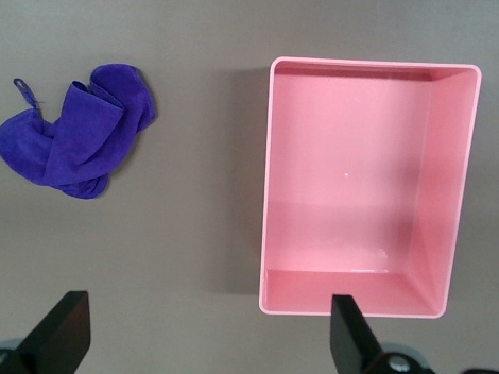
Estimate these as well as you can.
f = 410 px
What two moves in the plane normal to the approach direction would put the TCP in line with the cloth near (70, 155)? 21.2 centimeters to the left / 1.1 centimeters up
How far is the cloth in front of your fingers, counting only the gripper's forward direction? 38.6 centimeters
